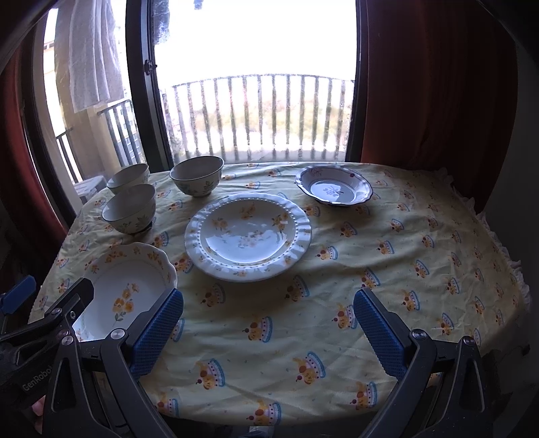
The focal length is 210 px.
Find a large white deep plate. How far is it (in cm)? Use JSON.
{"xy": [248, 236], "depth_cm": 35.5}
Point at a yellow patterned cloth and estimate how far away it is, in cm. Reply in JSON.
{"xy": [276, 350], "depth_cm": 21.9}
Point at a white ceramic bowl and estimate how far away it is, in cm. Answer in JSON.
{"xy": [130, 201], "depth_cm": 37.7}
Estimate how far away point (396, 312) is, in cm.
24.1
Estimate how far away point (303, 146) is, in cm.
79.7
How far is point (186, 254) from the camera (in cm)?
33.2
